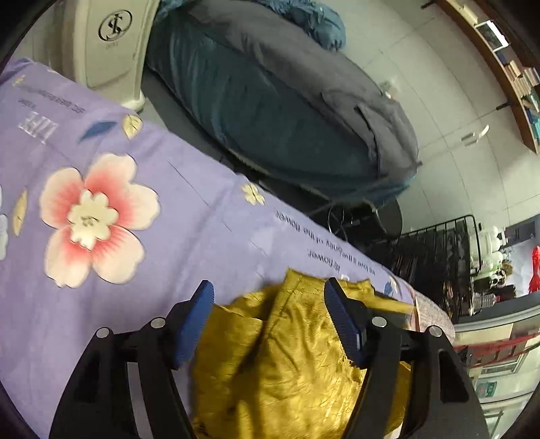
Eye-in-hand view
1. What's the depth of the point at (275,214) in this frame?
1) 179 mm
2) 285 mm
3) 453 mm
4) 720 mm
2
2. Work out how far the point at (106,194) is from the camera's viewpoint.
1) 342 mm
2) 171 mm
2
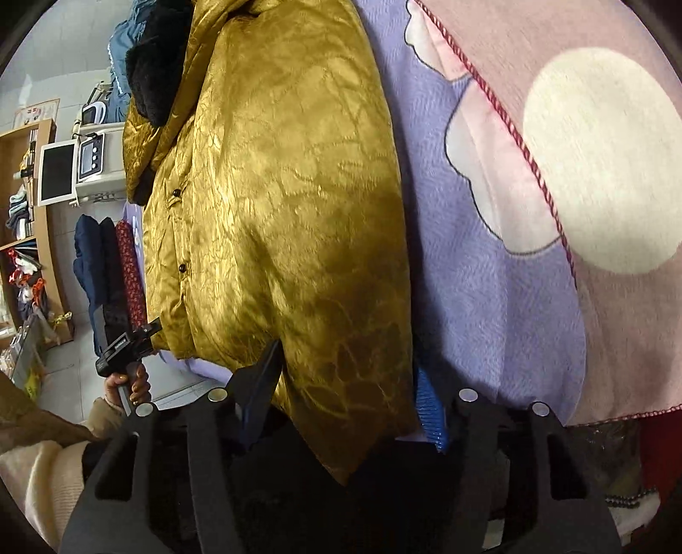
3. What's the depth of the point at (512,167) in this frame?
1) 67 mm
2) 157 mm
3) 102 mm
1
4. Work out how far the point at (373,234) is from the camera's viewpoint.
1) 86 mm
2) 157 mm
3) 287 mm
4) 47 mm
1
